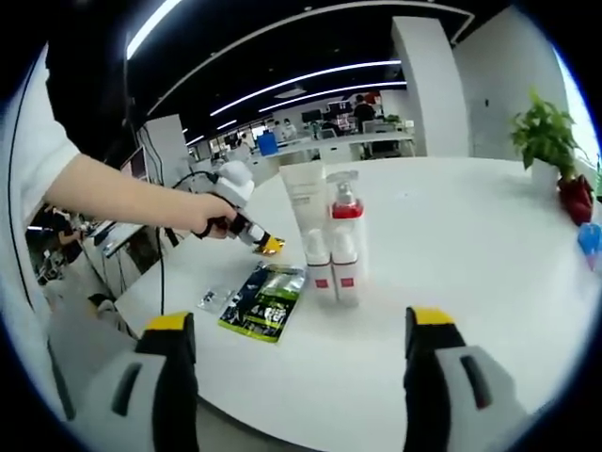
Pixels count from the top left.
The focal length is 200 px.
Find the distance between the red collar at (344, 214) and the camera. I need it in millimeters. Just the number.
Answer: 226
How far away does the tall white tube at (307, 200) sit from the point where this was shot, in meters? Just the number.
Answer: 0.25
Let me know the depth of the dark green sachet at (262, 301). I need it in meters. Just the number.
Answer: 0.29
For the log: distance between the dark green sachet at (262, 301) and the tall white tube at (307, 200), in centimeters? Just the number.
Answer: 17
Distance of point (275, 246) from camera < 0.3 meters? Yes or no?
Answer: no
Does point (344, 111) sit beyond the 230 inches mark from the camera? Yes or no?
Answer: no
